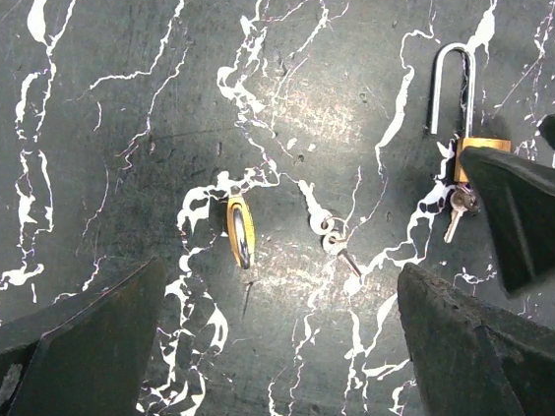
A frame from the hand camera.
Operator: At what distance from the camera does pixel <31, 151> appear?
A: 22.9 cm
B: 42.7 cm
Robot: A
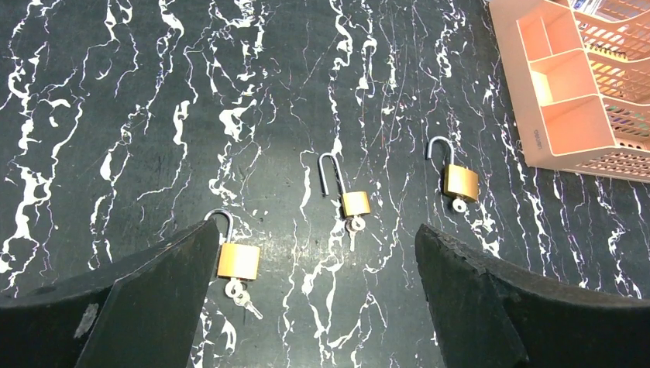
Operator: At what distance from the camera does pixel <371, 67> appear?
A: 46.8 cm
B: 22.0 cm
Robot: A
